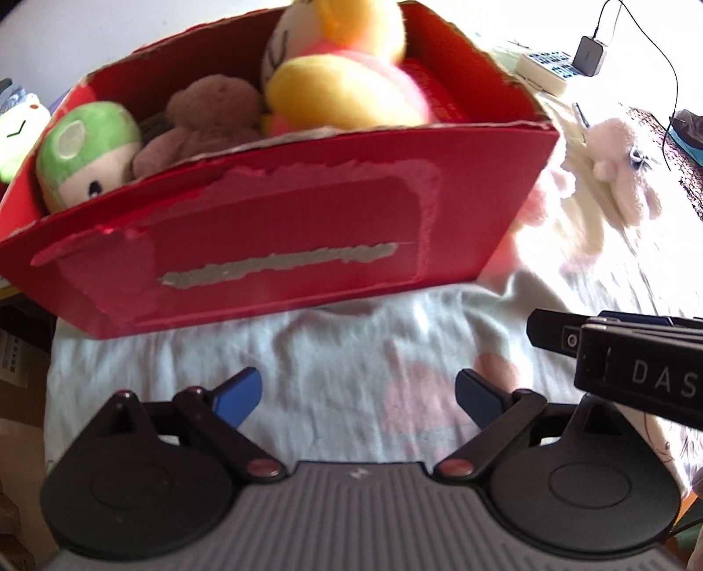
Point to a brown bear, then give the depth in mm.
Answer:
[207, 119], 171 mm

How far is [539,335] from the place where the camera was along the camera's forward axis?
12.6cm

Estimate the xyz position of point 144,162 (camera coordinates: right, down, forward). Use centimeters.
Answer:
(-12.1, -7.2, 15.4)

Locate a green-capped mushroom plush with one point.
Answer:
[83,149]

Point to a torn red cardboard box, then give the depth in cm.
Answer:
(286, 246), 14.4 cm

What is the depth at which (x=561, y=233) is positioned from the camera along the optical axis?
0.766 feet

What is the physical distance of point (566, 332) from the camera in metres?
0.108

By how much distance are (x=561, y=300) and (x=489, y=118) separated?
0.448ft

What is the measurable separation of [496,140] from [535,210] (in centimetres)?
12.7

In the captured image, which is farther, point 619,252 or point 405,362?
point 619,252

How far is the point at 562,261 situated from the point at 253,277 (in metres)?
0.224

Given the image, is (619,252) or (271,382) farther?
(619,252)

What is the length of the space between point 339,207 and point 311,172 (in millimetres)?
23

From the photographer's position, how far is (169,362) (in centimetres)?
19.1

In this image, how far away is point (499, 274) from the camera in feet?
0.687

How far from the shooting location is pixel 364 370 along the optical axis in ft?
0.618

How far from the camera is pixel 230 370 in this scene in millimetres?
189

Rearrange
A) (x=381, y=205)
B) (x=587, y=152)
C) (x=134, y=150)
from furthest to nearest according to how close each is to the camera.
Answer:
(x=587, y=152) > (x=134, y=150) > (x=381, y=205)

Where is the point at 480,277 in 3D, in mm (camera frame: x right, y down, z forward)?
(87, -6, 210)

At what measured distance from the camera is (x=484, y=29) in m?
0.455
